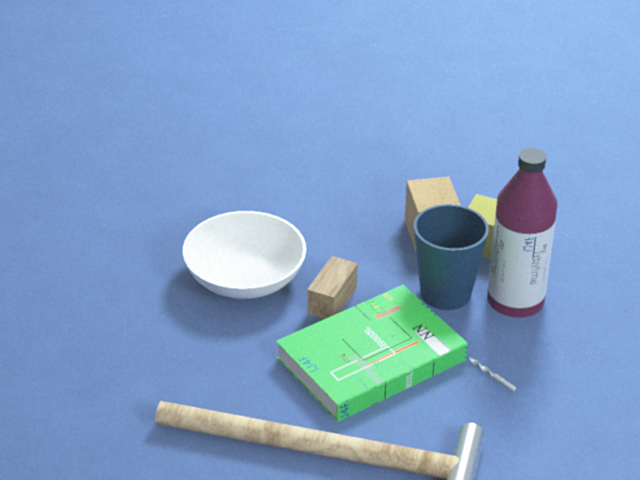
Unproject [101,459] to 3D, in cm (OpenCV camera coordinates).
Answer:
(-22.7, 22.8, 161.5)

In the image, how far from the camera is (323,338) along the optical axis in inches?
67.99

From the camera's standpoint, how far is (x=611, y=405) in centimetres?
168.6

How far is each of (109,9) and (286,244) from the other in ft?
2.129

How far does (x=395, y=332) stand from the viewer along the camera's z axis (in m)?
1.736

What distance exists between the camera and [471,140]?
2.075 m

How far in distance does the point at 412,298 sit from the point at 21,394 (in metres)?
0.451

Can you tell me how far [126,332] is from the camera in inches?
69.66

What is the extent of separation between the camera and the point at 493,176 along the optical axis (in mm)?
2012

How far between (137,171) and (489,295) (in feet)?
1.647

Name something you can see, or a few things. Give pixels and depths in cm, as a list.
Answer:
- block (332,288): 177.7 cm
- bottle (522,239): 172.5 cm

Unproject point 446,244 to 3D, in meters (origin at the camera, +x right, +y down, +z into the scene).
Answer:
(0.148, 0.005, 1.824)

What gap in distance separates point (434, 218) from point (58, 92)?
0.633 meters

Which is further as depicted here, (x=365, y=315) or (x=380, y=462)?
(x=365, y=315)

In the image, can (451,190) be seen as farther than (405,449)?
Yes

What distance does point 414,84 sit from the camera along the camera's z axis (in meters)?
2.180

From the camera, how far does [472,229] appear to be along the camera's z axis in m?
1.799

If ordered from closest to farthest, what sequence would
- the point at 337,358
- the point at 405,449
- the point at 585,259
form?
the point at 405,449
the point at 337,358
the point at 585,259
